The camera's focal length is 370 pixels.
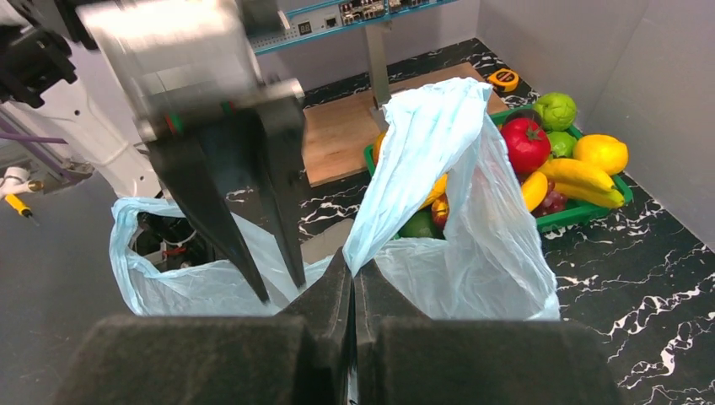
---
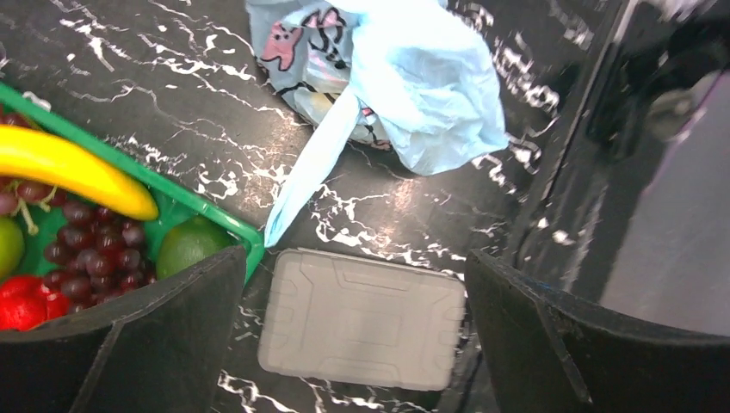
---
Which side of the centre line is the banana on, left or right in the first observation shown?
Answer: right
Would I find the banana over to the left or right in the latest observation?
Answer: left
